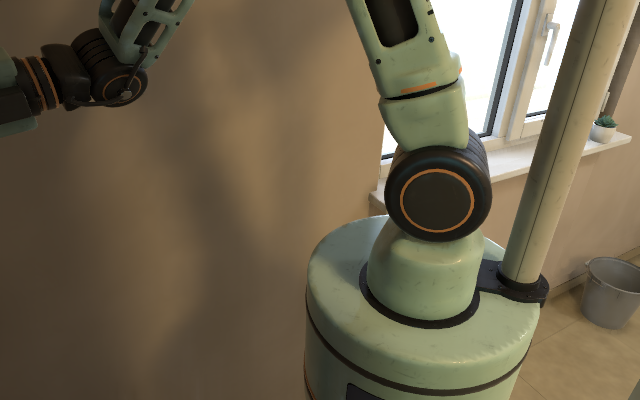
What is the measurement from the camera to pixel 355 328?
0.57 meters

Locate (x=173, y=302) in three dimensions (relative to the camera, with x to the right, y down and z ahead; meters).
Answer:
(-0.377, 0.264, 1.156)

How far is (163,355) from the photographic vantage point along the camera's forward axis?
1219 millimetres

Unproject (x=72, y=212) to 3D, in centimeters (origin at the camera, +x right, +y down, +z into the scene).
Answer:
(-51.0, 2.6, 92.4)

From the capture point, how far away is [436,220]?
525mm

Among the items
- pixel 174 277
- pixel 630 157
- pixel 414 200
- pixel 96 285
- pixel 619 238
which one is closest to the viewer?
pixel 414 200

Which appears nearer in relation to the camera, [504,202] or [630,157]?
[504,202]

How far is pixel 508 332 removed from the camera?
1.897 ft

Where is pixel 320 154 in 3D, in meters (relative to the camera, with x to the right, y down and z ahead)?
(0.001, -0.120, 1.181)

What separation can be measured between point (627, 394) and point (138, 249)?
2.02m

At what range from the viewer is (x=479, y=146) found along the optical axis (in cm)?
55.1

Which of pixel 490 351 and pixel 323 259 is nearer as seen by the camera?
pixel 490 351

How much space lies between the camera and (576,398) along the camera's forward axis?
1.85 metres

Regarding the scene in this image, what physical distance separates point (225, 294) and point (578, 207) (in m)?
1.70

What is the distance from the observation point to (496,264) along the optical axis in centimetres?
69.1

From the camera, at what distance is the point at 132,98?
0.60 meters

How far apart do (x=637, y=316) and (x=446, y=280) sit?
2315mm

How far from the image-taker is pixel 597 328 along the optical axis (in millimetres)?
2200

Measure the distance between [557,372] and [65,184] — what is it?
2034 millimetres

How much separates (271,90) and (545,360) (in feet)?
5.85

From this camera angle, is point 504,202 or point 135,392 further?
point 504,202

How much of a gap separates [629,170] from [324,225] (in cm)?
173.7

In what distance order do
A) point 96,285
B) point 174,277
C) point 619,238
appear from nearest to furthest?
1. point 96,285
2. point 174,277
3. point 619,238
